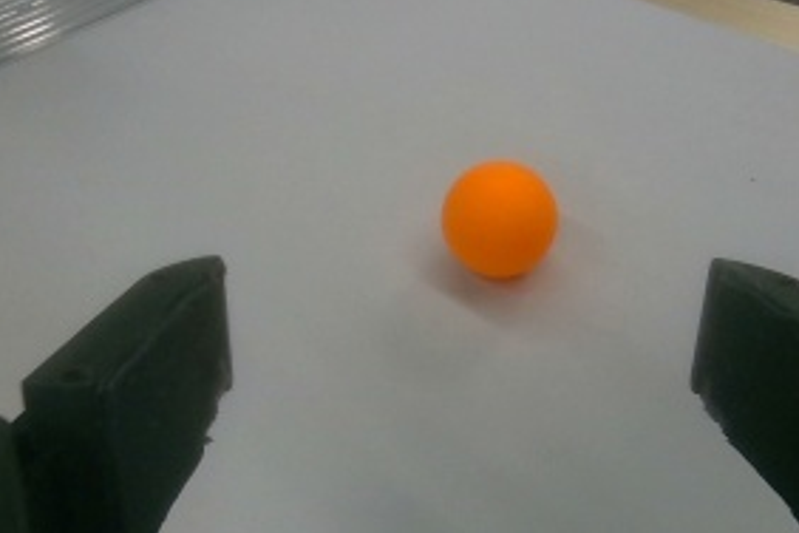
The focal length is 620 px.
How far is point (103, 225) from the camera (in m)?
0.250
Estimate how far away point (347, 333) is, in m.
0.212
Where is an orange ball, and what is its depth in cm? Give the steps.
Position in the image: (502, 208)
Endpoints: (459, 177), (539, 258)
Span in the image = sqrt((539 - 459)^2 + (258 - 177)^2) = 114 px
Actual span: about 3.8 cm
Distance = focal length * actual span / span in the image = 620 * 3.8 / 114 = 20.7 cm
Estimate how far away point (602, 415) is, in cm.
18.9
